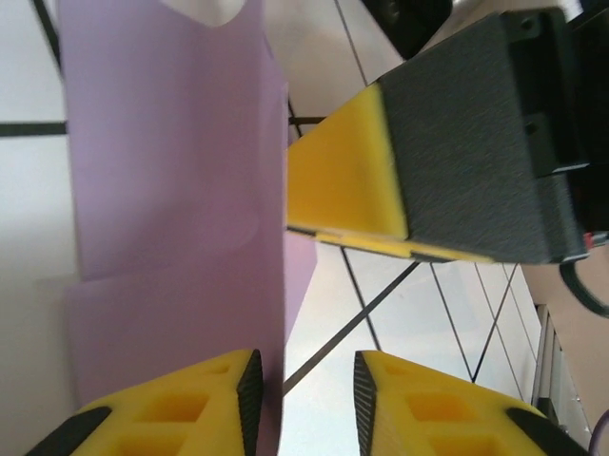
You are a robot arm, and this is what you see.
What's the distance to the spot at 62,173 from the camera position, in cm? 9.6 cm
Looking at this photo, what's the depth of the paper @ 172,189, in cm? 12.0 cm
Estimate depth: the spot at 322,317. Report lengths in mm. 161 mm
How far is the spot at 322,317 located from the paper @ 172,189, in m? 0.081 m
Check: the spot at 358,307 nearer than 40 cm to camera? yes
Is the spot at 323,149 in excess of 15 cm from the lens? no
